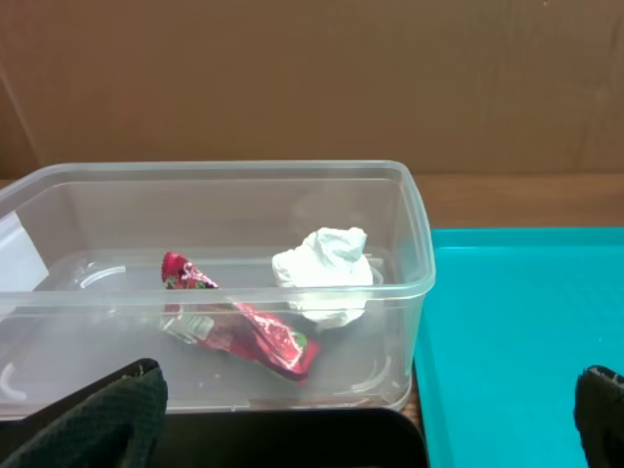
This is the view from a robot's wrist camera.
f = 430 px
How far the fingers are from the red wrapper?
about 16.3 cm

